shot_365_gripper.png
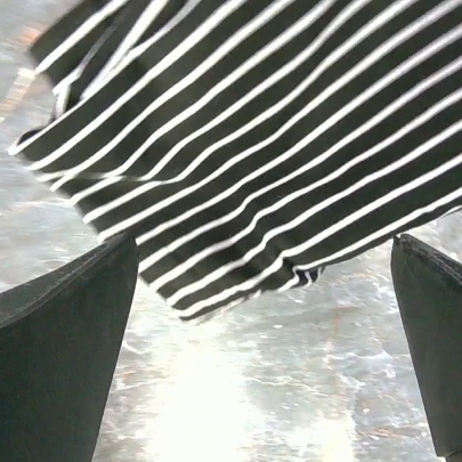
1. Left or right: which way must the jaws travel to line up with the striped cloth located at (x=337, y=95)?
right
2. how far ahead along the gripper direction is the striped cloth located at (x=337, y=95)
0.066 m
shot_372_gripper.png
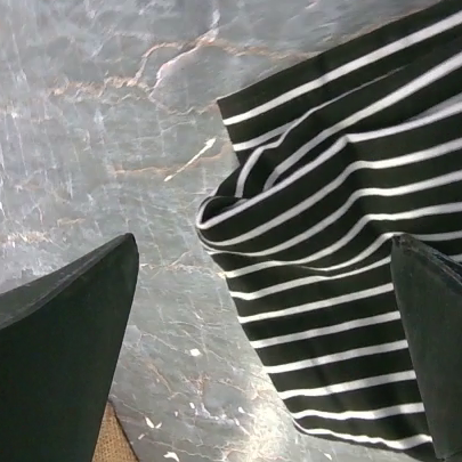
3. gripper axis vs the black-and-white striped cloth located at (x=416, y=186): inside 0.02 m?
nope
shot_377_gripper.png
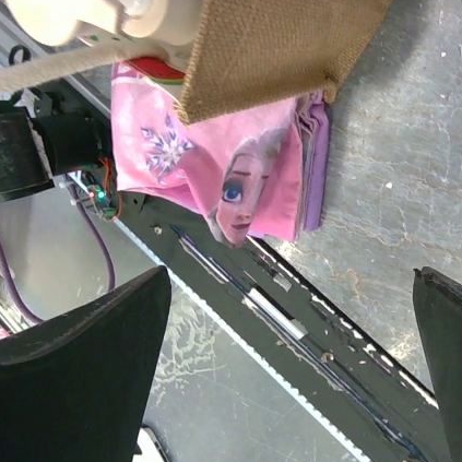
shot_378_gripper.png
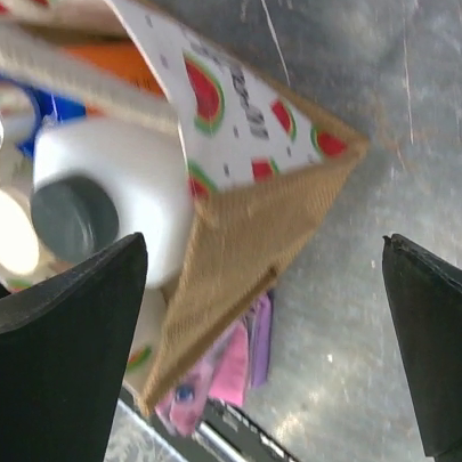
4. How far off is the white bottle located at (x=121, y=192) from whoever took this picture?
0.176 m
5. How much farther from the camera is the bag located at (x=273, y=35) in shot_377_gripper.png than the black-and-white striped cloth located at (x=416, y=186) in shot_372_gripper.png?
0.078 m
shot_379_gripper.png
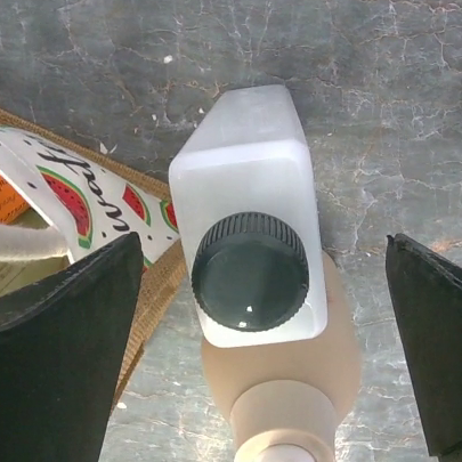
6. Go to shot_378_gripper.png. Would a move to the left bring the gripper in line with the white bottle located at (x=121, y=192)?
yep
